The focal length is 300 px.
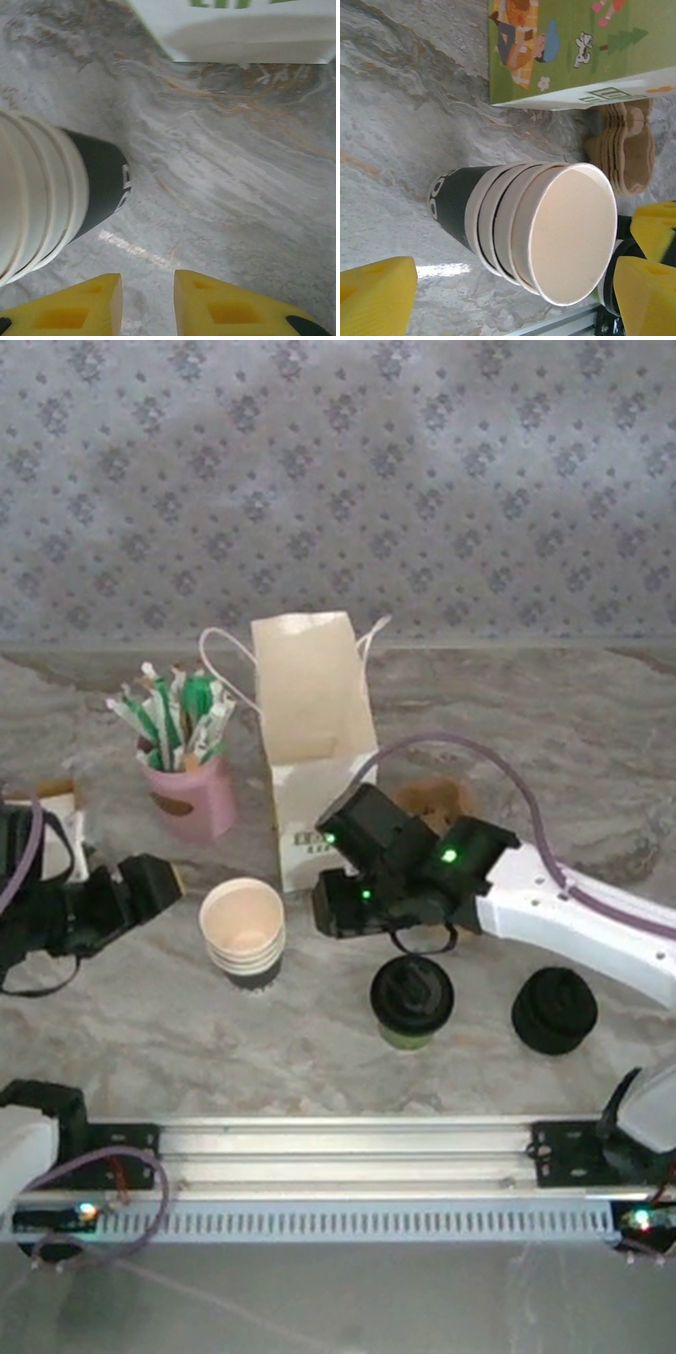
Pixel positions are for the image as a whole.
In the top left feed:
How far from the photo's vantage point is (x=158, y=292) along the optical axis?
24.7 centimetres

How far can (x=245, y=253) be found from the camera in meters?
0.227

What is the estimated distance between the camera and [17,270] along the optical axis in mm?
117

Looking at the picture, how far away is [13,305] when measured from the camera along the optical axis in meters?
0.293

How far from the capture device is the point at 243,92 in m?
0.224

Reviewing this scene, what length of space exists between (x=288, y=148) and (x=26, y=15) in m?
0.263

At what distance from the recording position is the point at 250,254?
0.741 ft

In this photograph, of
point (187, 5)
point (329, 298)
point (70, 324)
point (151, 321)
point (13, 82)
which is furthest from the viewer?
point (13, 82)

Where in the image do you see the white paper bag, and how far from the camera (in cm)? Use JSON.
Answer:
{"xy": [258, 24], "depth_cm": 15.0}

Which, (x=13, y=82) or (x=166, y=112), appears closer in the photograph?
(x=166, y=112)

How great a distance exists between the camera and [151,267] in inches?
9.79

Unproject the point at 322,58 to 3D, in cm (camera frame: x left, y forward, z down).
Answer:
(-9.7, 19.7, -7.0)

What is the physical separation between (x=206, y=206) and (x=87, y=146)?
105 millimetres

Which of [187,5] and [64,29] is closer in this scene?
[187,5]

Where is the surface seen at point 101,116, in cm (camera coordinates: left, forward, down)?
(5.9, 25.7, -4.5)

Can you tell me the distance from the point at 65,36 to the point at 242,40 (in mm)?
171

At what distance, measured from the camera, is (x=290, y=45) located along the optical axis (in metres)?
0.176
